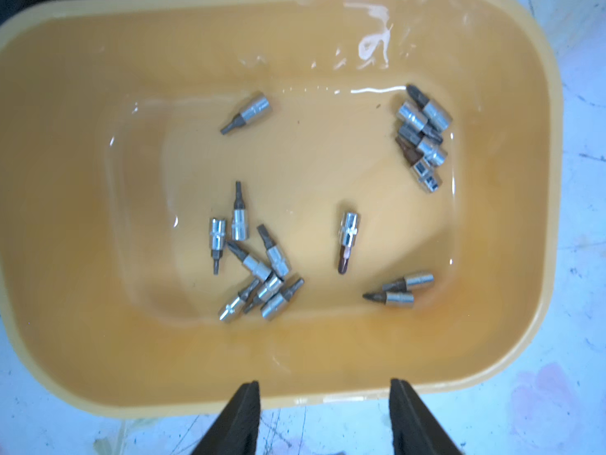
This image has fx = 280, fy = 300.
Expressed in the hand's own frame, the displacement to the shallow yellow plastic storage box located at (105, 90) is eleven centimetres to the left, nine centimetres up and ten centimetres forward.
